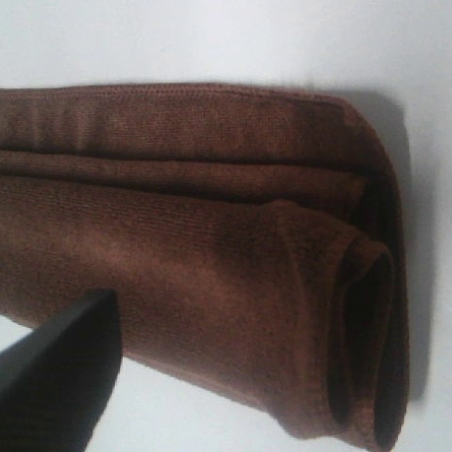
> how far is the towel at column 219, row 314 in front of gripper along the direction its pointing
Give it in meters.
0.017
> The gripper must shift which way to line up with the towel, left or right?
left
